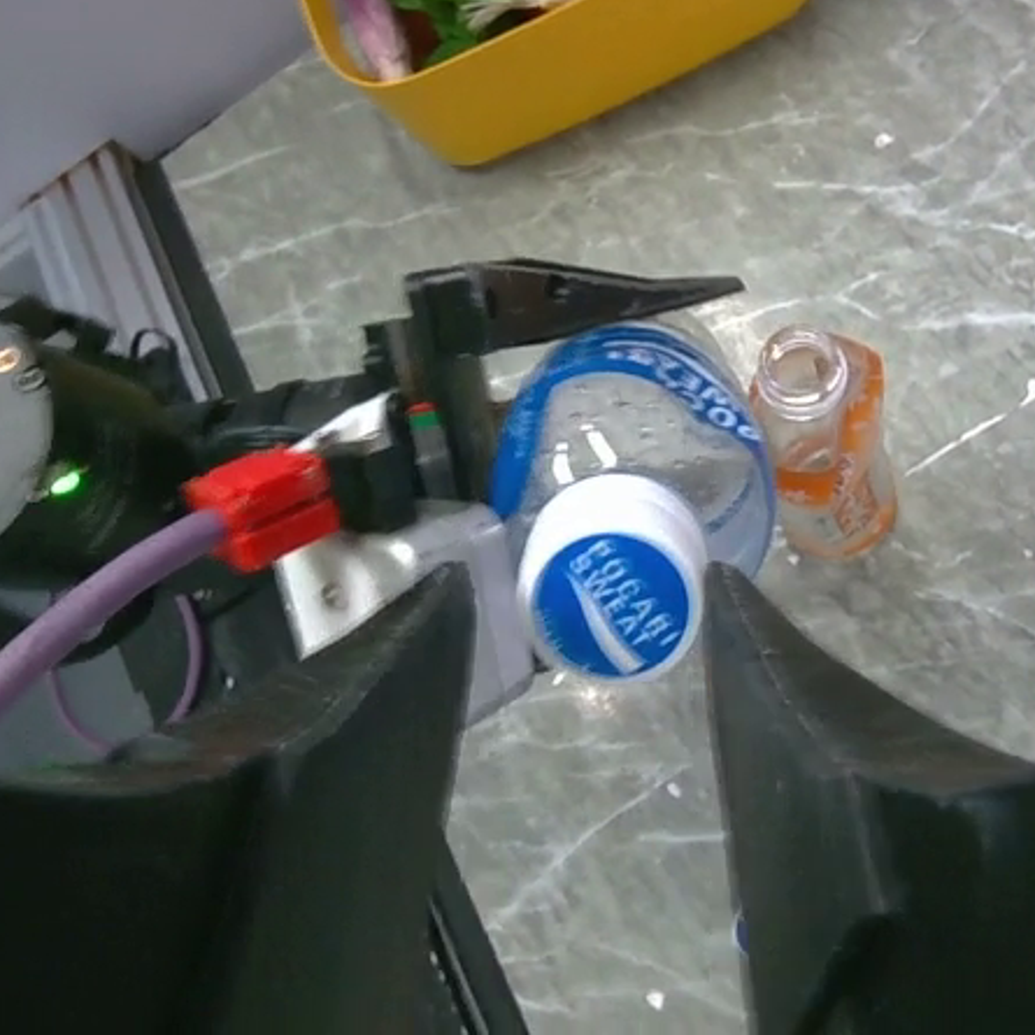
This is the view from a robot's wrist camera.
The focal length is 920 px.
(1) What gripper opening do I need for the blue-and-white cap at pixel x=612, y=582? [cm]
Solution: It measures about 2.9 cm.
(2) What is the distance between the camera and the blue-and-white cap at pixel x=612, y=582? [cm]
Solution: Estimated at 13.9 cm.
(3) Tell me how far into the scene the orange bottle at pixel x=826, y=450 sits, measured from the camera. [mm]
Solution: I'd say 334 mm.
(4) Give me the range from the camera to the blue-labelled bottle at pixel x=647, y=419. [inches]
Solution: I'd say 7.1 in.
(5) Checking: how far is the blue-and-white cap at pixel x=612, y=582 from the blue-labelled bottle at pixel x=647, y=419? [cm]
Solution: Straight line: 4.9 cm.
